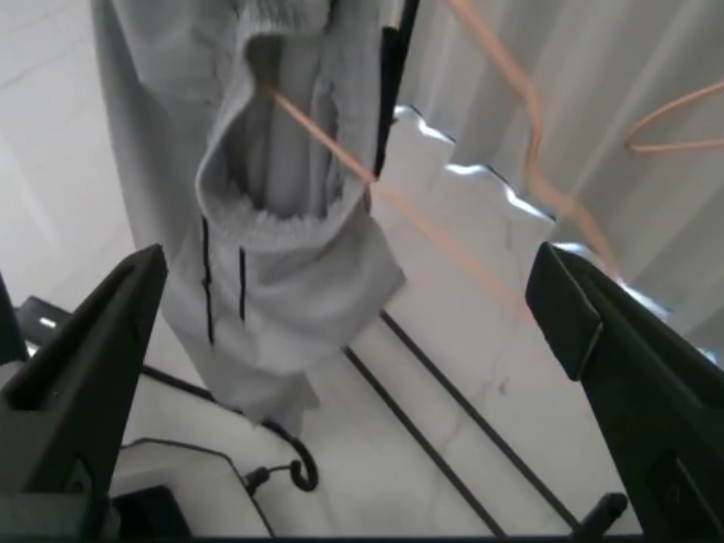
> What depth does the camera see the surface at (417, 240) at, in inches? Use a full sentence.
The surface at (417, 240) is at a depth of 58.6 inches.
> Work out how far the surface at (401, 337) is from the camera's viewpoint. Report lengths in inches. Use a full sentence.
The surface at (401, 337) sits 50.1 inches from the camera.
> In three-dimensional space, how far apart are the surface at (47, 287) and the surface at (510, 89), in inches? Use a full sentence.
Measured in 3D, the distance from the surface at (47, 287) to the surface at (510, 89) is 55.5 inches.
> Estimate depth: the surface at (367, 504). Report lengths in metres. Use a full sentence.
The surface at (367, 504) appears at a camera distance of 1.030 metres.
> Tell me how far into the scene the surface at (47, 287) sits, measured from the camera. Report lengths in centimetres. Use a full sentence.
The estimated depth of the surface at (47, 287) from the camera is 120.8 centimetres.
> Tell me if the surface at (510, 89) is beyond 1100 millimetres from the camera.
yep
